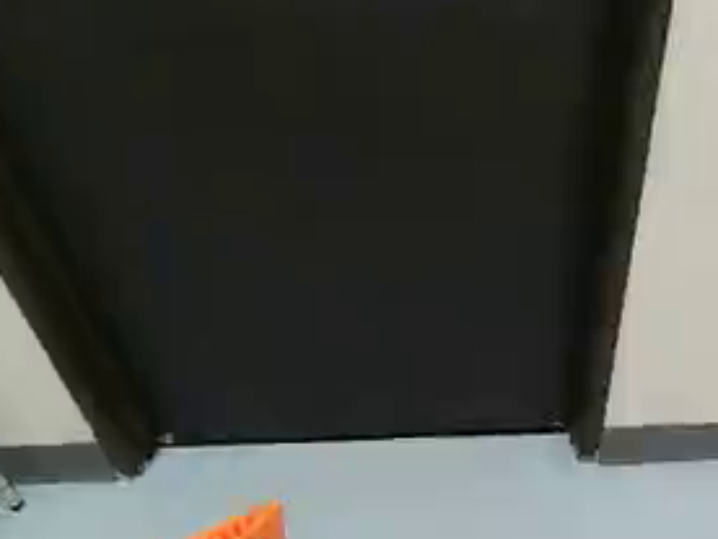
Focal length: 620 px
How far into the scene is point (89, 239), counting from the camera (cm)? 114.1
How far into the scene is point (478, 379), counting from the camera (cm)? 118.4
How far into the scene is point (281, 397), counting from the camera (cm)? 126.2
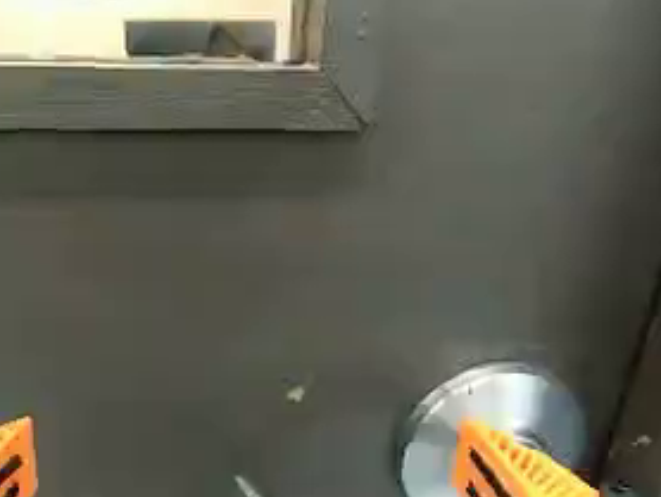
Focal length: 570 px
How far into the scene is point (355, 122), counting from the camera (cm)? 20.6
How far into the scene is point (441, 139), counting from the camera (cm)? 22.6
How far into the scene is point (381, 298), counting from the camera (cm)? 24.1
